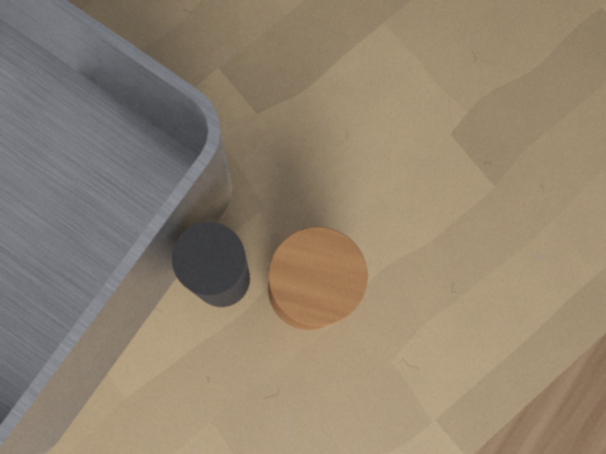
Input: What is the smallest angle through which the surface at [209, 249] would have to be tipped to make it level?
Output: 0 degrees.
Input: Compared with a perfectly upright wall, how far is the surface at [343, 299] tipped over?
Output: 90 degrees.
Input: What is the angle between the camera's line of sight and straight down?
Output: 9 degrees.
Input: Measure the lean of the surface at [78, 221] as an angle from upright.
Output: 90 degrees.
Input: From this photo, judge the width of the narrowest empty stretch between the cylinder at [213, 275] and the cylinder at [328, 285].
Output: 0.9 centimetres.
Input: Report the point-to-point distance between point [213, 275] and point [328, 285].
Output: 4.5 centimetres.
